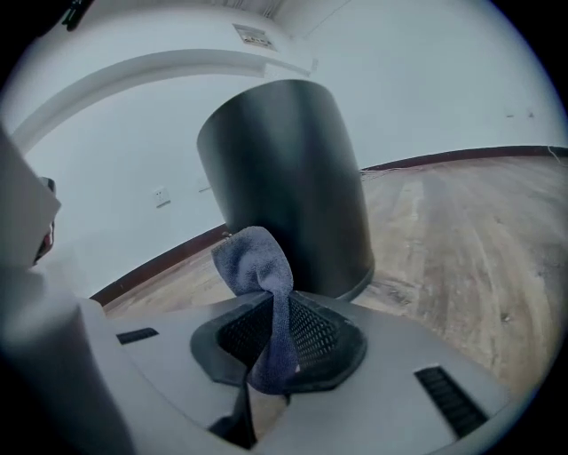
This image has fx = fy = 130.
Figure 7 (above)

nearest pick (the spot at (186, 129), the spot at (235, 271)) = the spot at (235, 271)
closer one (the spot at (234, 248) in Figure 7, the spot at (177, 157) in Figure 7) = the spot at (234, 248) in Figure 7
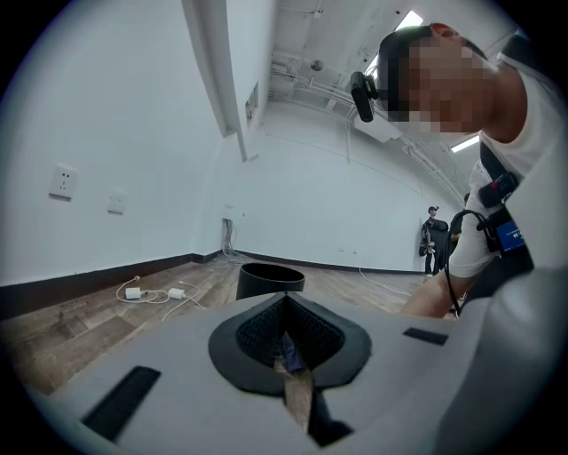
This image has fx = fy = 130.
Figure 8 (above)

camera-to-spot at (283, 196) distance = 210 cm
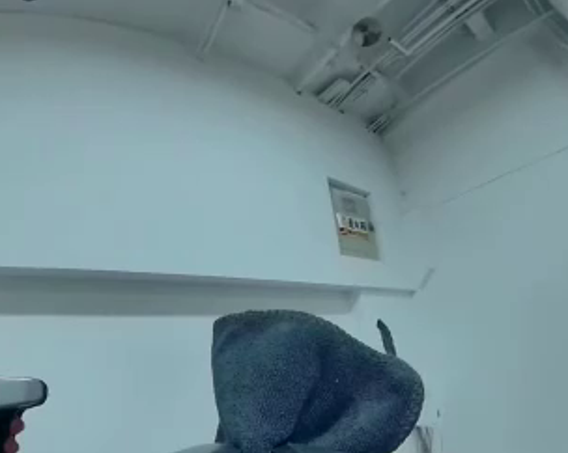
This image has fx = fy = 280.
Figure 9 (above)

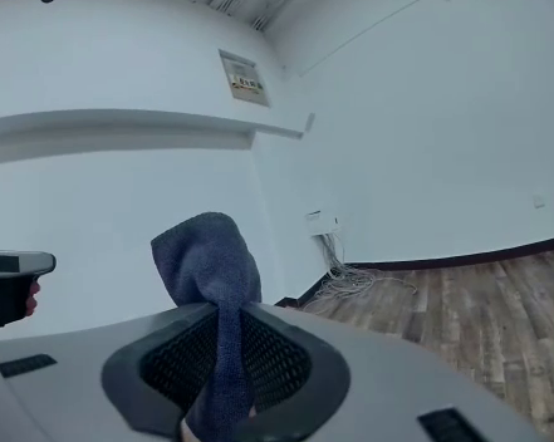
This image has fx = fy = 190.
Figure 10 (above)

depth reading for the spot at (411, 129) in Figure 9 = 254 cm
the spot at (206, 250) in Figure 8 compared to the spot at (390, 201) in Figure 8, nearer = the spot at (206, 250) in Figure 8
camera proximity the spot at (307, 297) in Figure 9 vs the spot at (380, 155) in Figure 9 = the spot at (307, 297) in Figure 9
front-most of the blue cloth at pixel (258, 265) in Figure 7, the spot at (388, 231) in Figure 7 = the blue cloth at pixel (258, 265) in Figure 7
